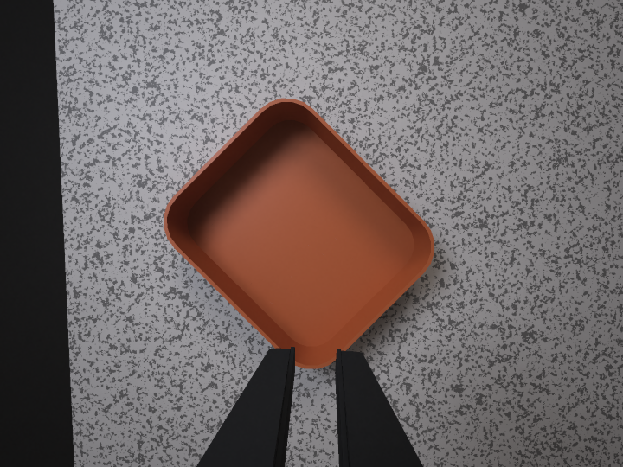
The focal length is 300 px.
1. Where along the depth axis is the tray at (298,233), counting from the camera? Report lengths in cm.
28.2
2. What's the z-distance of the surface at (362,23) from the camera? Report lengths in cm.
28.3
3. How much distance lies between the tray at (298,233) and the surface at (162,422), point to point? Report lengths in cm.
22.4
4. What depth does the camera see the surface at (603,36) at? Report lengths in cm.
28.4
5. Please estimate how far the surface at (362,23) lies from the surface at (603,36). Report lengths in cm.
22.9
